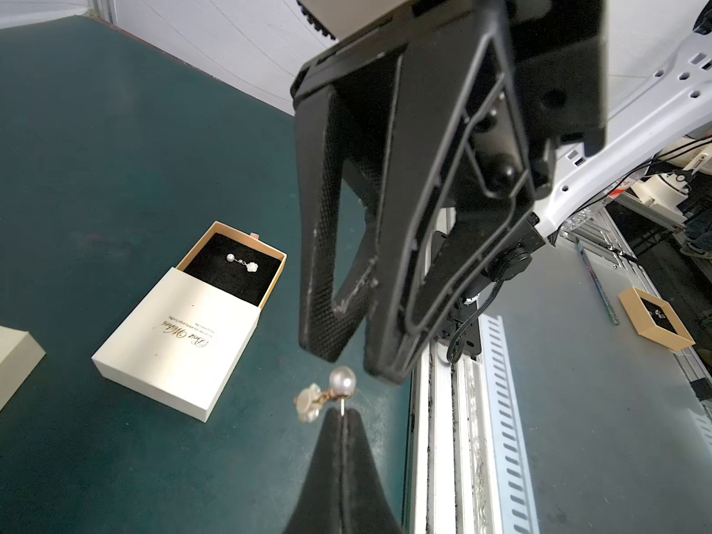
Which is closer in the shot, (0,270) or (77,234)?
(0,270)

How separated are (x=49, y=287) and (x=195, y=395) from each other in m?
0.170

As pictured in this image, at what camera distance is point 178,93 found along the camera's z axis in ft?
1.548

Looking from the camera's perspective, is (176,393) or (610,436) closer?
(176,393)

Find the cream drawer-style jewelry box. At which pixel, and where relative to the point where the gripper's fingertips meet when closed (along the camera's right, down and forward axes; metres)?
(178, 342), offset (-0.137, 0.009, 0.137)

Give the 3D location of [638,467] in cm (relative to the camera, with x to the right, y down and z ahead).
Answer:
(34.2, 22.8, 38.6)

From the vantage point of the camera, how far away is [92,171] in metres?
0.331

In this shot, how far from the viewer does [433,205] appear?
84mm

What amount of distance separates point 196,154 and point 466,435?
18.53 inches

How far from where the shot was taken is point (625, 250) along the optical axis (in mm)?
766

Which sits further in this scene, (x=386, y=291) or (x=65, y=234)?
(x=65, y=234)

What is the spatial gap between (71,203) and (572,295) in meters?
0.741

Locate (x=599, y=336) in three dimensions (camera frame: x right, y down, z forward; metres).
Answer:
(0.400, 0.106, 0.515)

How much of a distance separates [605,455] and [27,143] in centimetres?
75.6

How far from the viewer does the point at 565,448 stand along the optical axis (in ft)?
1.184

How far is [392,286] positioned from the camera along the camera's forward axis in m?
0.079

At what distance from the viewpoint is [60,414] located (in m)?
0.210

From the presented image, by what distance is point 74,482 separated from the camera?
0.195 meters
